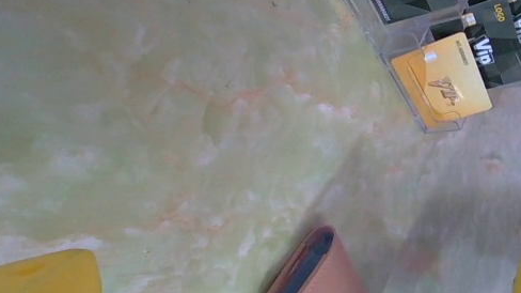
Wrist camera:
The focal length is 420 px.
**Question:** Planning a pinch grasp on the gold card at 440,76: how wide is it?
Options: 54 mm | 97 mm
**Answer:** 54 mm

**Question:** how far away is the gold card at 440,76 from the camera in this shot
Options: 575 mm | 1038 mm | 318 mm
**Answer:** 318 mm

